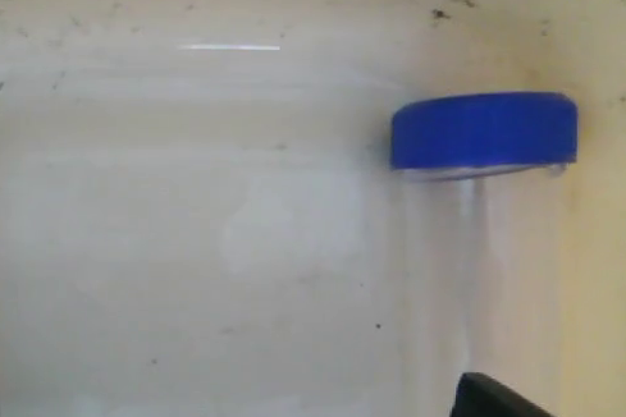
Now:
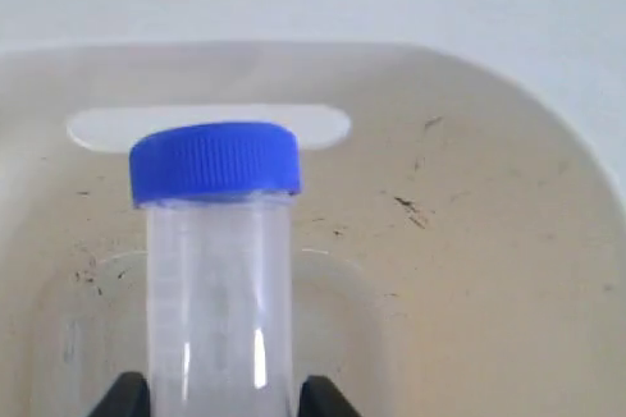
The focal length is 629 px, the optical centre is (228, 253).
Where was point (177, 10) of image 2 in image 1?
out of view
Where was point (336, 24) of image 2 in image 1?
out of view
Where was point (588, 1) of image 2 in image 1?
out of view
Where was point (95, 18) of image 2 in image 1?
out of view
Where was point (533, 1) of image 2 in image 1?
out of view
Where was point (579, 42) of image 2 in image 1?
out of view
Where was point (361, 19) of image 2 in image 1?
out of view
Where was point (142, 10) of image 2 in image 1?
out of view
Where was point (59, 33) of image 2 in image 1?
out of view
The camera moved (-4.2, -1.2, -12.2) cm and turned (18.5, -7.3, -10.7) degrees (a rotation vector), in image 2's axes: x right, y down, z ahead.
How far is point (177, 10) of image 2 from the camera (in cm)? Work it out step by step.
Match in image 1: out of view, so can't triangulate
Depth by eye ≈ 28.2 cm
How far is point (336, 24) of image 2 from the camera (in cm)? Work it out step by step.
Match in image 1: out of view, so can't triangulate
Depth by eye ≈ 28.2 cm
